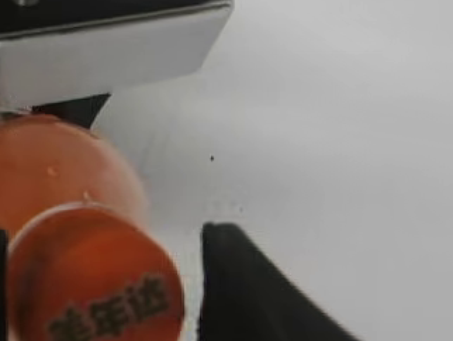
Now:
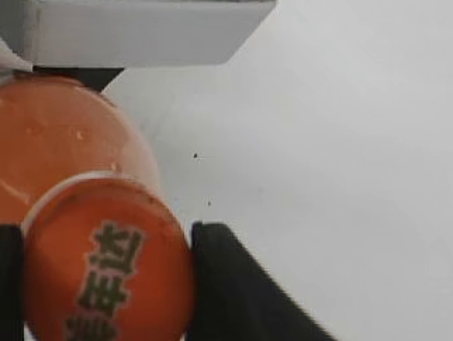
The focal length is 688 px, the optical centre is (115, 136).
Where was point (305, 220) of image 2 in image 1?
[334, 203]
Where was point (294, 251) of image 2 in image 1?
[328, 236]
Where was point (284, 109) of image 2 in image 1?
[292, 97]
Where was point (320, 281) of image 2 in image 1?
[360, 261]
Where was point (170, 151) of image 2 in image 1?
[185, 158]
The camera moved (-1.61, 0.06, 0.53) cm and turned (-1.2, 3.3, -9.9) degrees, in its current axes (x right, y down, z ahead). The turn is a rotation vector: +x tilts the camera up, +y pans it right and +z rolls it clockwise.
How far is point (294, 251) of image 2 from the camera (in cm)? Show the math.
Same point in image 1: (328, 236)
Lens distortion: small
With the camera's turn undone = (328, 236) rotated by (1.2, -3.3, 9.9) degrees = (266, 251)
Shift in x = 266 - 294 = -28 px
Pixels from centre = 266 - 115 = 151 px
Depth = (focal length · move right - pixels from centre · move ahead) / shift = (688 · (-1.61) - 151 · 0.53) / (-28) = (-1107.68 - 80.03) / (-28) = -1187.71 / (-28) = 42.4 cm
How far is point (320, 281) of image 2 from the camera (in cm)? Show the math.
Same point in image 1: (360, 261)
Lens distortion: small
With the camera's turn undone = (360, 261) rotated by (1.2, -3.3, 9.9) degrees = (292, 280)
Shift in x = 292 - 320 = -28 px
Pixels from centre = 292 - 115 = 177 px
Depth = (focal length · move right - pixels from centre · move ahead) / shift = (688 · (-1.61) - 177 · 0.53) / (-28) = (-1107.68 - 93.81) / (-28) = -1201.49 / (-28) = 42.9 cm
